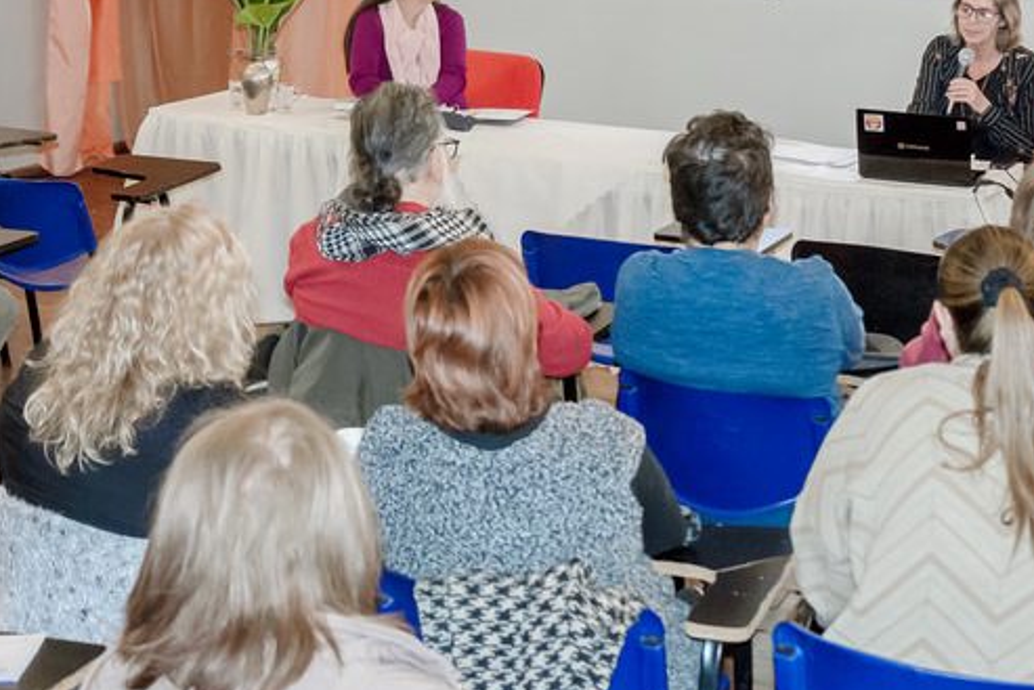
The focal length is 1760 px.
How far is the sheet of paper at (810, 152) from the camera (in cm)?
519.5
